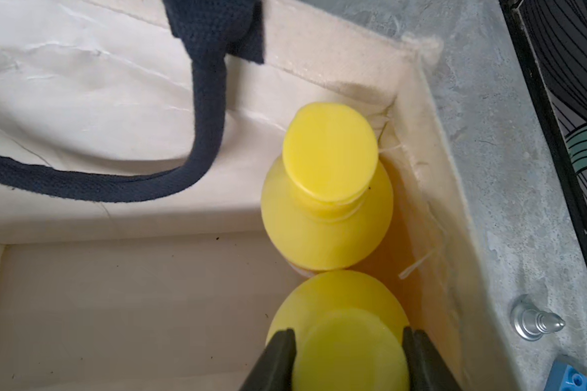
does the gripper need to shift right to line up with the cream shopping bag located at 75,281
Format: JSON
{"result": false}

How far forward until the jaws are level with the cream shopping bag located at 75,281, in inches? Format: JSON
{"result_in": 5.7}

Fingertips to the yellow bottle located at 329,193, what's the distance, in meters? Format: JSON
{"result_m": 0.042}

